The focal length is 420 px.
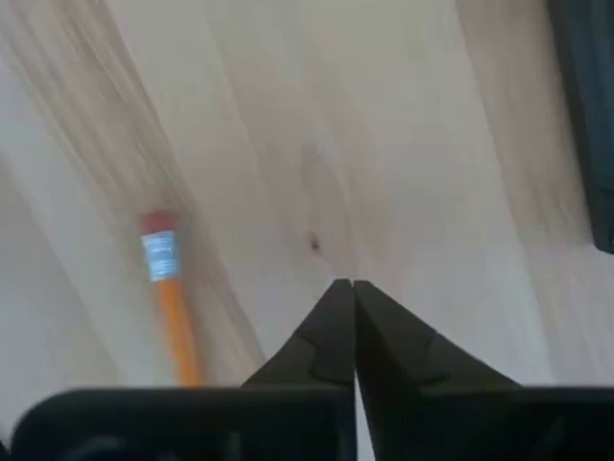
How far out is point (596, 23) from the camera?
118 mm

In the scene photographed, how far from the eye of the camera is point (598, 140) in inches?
5.06

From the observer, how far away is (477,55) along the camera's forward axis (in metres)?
0.13

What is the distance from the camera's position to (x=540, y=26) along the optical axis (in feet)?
0.41

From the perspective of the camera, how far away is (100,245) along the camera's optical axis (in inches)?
5.25

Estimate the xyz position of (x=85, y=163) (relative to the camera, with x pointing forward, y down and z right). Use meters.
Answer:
(0.128, -0.021, -0.068)

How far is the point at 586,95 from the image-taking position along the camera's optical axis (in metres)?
0.13

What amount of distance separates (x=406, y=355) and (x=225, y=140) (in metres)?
0.09

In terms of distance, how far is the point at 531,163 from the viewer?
0.13 m

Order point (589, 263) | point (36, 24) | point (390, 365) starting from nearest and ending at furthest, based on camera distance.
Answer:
point (390, 365) → point (36, 24) → point (589, 263)

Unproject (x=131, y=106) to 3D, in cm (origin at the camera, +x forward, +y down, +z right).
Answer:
(12.6, -3.7, -5.3)

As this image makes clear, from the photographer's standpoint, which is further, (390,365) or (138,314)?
(138,314)

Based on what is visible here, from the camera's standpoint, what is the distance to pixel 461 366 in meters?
0.06

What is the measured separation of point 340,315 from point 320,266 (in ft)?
0.19

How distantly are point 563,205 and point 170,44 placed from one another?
5.36 inches

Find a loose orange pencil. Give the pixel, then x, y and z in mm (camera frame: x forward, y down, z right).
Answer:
(173,315), at (139, 28, -44)

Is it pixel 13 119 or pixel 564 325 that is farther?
pixel 564 325

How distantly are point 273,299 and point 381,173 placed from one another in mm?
55
